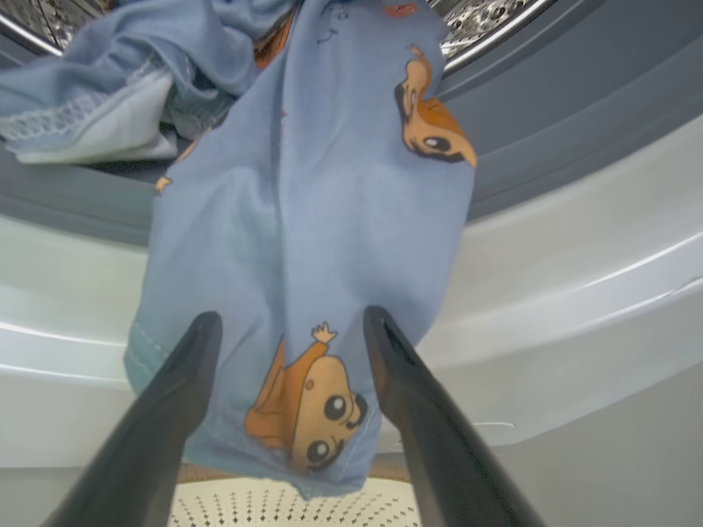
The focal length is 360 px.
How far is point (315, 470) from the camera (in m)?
0.11
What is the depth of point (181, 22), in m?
0.10
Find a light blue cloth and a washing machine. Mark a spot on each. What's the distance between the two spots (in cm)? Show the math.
Light blue cloth: pixel (311, 203), depth ≈ 9.5 cm
Washing machine: pixel (607, 92), depth ≈ 10.1 cm
Gap in the image plane ≈ 9.5 cm
Depth gap = 10.1 - 9.5 = 0.6 cm
Straight-line distance = sqrt(gap in the image plane^2 + depth gap^2) = sqrt(9.5^2 + 0.6^2) = 9.5 cm
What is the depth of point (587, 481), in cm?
37.8
